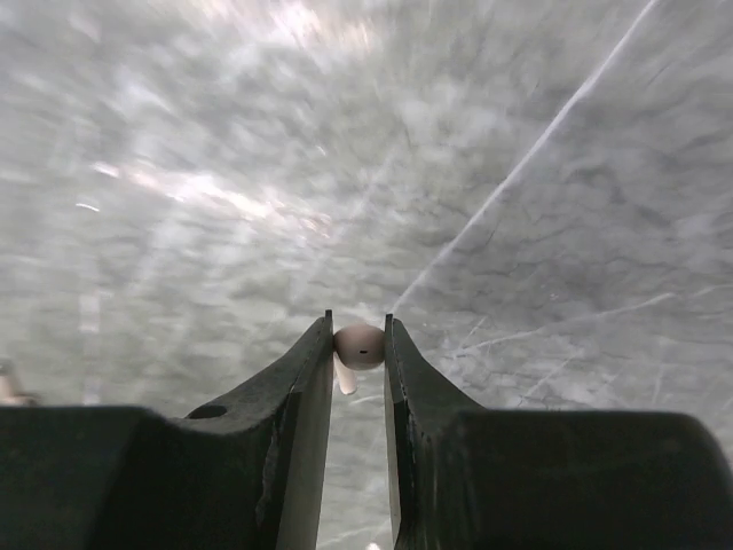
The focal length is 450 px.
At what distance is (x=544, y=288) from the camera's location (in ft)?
0.625

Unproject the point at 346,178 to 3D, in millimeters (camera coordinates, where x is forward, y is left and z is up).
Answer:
(184, 12, 39)

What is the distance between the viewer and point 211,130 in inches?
7.26

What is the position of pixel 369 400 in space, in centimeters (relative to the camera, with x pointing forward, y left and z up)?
(8.1, 0.1, -2.3)

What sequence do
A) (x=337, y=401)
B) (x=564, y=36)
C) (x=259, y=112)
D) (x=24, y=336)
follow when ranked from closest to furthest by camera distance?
(x=337, y=401) → (x=564, y=36) → (x=259, y=112) → (x=24, y=336)

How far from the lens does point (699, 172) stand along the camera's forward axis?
167 millimetres

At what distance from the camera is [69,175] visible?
20.0 centimetres

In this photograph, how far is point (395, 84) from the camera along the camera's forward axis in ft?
0.555

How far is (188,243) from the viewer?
204 millimetres

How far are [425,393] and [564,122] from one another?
0.129 meters

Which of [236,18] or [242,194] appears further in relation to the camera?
[242,194]

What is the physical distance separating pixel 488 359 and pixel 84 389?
0.216 metres

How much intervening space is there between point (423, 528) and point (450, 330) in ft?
0.582

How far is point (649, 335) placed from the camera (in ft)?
0.631

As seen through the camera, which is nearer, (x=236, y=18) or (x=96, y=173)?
(x=236, y=18)

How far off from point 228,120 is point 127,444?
0.172 meters

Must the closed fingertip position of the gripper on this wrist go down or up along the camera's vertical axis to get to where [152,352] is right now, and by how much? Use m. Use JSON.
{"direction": "down", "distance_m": 0.022}

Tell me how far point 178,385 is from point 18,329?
0.090 m

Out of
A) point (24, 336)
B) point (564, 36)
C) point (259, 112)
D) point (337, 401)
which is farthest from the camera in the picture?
point (24, 336)

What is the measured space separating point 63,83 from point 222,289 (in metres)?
0.107

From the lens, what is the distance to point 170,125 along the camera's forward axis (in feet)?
0.610

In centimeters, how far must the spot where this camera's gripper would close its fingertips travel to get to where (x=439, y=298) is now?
6.0

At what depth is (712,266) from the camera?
0.179 metres

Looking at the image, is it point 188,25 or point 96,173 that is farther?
point 96,173

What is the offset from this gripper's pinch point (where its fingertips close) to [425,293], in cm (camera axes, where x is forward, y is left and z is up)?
(4.9, -2.8, 0.9)

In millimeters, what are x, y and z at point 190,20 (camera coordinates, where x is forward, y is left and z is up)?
(170, 70, 96)

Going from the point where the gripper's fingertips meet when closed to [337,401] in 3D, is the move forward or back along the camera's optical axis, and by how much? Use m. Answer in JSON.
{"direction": "back", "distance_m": 0.065}
